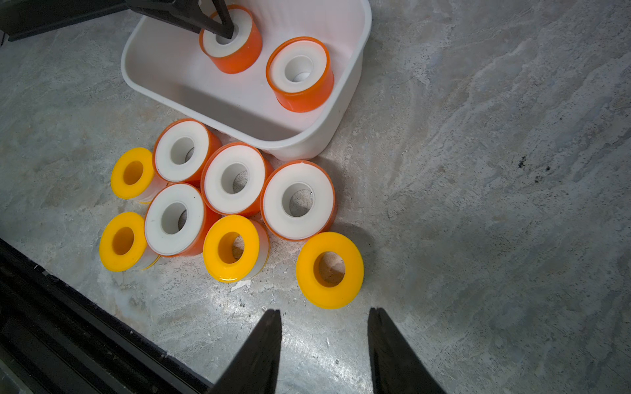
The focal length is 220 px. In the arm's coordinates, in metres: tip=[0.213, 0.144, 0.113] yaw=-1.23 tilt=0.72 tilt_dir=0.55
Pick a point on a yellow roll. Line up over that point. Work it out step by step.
Yellow roll: at (228, 270)
Spot straight below the gripper: (339, 289)
Error right in the image ≈ -0.101 m
Error up in the image ≈ 0.011 m
Image right, in the arm's axes = (cos(yaw), sin(yaw)) = (cos(-1.23), sin(-1.23)) = (0.334, -0.942)
Image up, in the arm's axes = (-sin(yaw), cos(yaw)) = (0.942, 0.334)
Move = error right × image right + error up × image up = -0.101 × (0.334, -0.942) + 0.011 × (0.942, 0.334) = (-0.023, 0.099) m
New position = tip + move = (0.213, 0.144) + (-0.023, 0.099) = (0.190, 0.243) m
Length of the move = √((-0.023)² + 0.099²) = 0.102 m
Lined up before the move (within 0.02 m)? 0.102 ≥ 0.02, so no
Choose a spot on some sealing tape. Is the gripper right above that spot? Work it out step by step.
Sealing tape: at (136, 185)
Spot straight below the gripper: (339, 289)
Error right in the image ≈ -0.223 m
Error up in the image ≈ 0.092 m
Image right, in the arm's axes = (cos(yaw), sin(yaw)) = (cos(-1.23), sin(-1.23)) = (0.334, -0.942)
Image up, in the arm's axes = (-sin(yaw), cos(yaw)) = (0.942, 0.334)
Move = error right × image right + error up × image up = -0.223 × (0.334, -0.942) + 0.092 × (0.942, 0.334) = (0.012, 0.241) m
New position = tip + move = (0.213, 0.144) + (0.012, 0.241) = (0.225, 0.385) m
Length of the move = √(0.012² + 0.241²) = 0.241 m
Lined up (within 0.02 m)? 0.241 ≥ 0.02, so no
